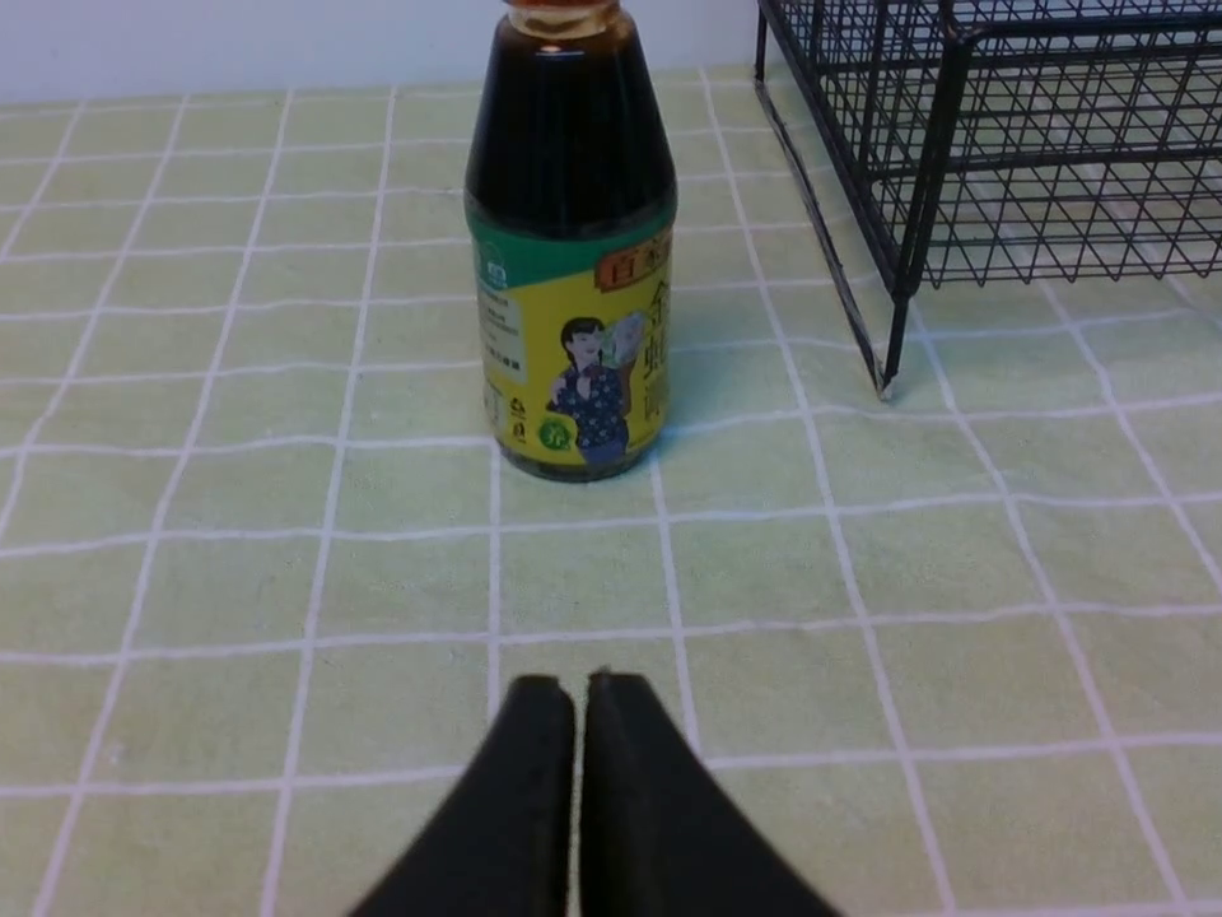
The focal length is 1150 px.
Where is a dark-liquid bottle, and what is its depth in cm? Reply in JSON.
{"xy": [568, 182], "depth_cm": 27.8}
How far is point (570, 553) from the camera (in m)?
0.322
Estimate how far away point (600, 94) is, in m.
0.271
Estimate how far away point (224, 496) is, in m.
0.344
